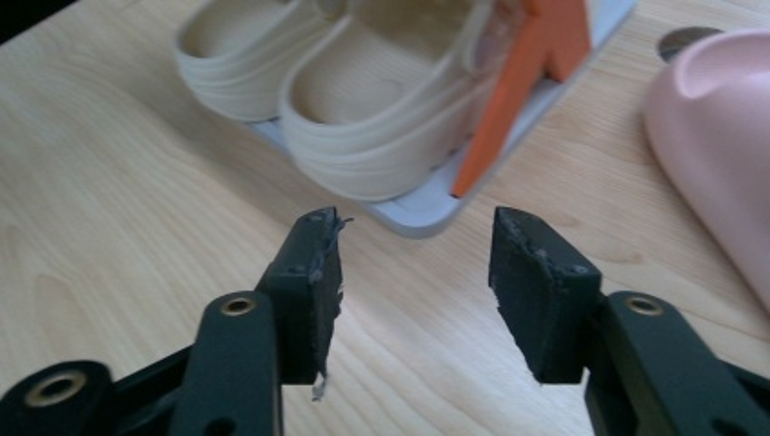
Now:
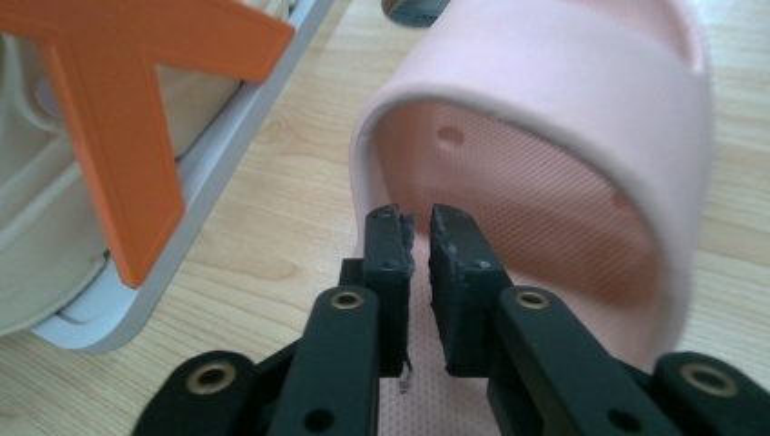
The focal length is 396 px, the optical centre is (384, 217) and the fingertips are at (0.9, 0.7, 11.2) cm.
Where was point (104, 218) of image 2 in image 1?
[479, 137]
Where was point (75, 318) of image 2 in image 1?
[405, 206]
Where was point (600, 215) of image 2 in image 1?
out of view
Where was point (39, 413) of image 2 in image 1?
[361, 264]
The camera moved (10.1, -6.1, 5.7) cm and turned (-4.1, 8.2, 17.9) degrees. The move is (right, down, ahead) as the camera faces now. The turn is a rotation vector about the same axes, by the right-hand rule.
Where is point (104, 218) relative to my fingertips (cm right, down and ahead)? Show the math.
Match in image 1: (479, 137)
Lens distortion: small
Without the rotation = (479, 137) rotated by (4.1, -8.2, -17.9) degrees = (389, 92)
Disparity in x = 389 - 104 = 285 px
Pixels from centre = 389 - 384 = 5 px
Depth = (focal length * move right - pixels from centre * move ahead) / disparity = (396 * 10.1 - 5 * 5.7) / 285 = (3999.6 - 28.5) / 285 = 3971.1 / 285 = 13.9 cm
Right of the camera = (x - centre x) * depth / focal length = (104 - 384) * 13.9 / 396 = -9.8 cm
Down from the camera = (y - centre y) * depth / focal length = (218 - 217) * 13.9 / 396 = 0.0 cm
From the fingertips = (right, down, depth) - fingertips = (-9.8, 0.0, 13.9) - (0.9, 0.7, 11.2) = (-10.7, -0.7, 2.7) cm
Between the fingers? no
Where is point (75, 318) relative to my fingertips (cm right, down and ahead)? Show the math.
Match in image 1: (405, 206)
Lens distortion: small
Without the rotation = (405, 206) rotated by (4.1, -8.2, -17.9) degrees = (340, 181)
Disparity in x = 340 - 75 = 265 px
Pixels from centre = 340 - 384 = -44 px
Depth = (focal length * move right - pixels from centre * move ahead) / disparity = (396 * 10.1 - (-44) * 5.7) / 265 = (3999.6 - (-250.8)) / 265 = 4250.4 / 265 = 16.0 cm
Right of the camera = (x - centre x) * depth / focal length = (75 - 384) * 16.0 / 396 = -12.5 cm
Down from the camera = (y - centre y) * depth / focal length = (318 - 217) * 16.0 / 396 = 4.1 cm
From the fingertips = (right, down, depth) - fingertips = (-12.5, 4.1, 16.0) - (0.9, 0.7, 11.2) = (-13.4, 3.4, 4.8) cm
Between the fingers? no
